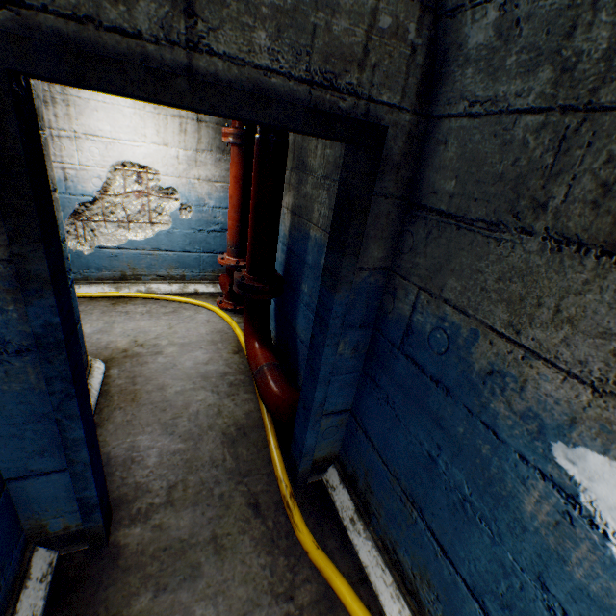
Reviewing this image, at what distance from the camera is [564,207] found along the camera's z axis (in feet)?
2.87

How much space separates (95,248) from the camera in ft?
13.0

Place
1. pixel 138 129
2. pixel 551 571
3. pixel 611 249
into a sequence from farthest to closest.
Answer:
1. pixel 138 129
2. pixel 551 571
3. pixel 611 249

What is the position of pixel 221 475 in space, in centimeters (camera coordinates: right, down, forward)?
(-59, 116, 213)

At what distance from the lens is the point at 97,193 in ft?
12.2

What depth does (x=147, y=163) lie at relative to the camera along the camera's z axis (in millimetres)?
3758

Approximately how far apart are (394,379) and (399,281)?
0.50 m

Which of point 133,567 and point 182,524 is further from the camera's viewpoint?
point 182,524

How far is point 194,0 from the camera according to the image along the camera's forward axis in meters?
0.87

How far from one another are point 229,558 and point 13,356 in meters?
1.49

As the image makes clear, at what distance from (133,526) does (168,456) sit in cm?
46

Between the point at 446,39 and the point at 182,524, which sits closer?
the point at 446,39

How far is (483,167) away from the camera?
109cm

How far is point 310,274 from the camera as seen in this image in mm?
2475

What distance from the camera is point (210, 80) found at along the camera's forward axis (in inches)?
38.0

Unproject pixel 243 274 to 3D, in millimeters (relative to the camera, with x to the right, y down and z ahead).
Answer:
(-606, -315, 2918)

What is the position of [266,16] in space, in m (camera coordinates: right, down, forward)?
(-0.13, -0.90, 0.95)

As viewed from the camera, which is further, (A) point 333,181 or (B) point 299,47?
(A) point 333,181

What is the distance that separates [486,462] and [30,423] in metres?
1.77

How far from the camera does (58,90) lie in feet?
10.4

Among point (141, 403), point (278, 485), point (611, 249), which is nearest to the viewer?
point (611, 249)

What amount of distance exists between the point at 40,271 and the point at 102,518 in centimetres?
133

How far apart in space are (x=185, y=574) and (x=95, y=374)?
1.80 meters
